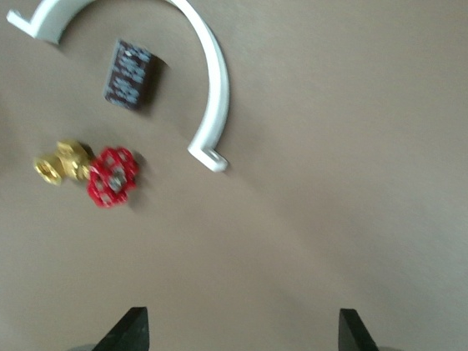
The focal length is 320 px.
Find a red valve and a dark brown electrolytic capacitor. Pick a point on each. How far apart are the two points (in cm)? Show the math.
Red valve: pixel (115, 168), depth ≈ 25.8 cm
Dark brown electrolytic capacitor: pixel (132, 64), depth ≈ 24.3 cm
Offset in the image plane ≈ 8.0 cm
Depth offset = 25.8 - 24.3 = 1.5 cm
Total distance = √(offset in the image plane² + depth offset²) = √(8.0² + 1.5²) = 8.1 cm
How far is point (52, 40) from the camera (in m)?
0.265
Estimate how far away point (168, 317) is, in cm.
32.6
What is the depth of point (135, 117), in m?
0.280
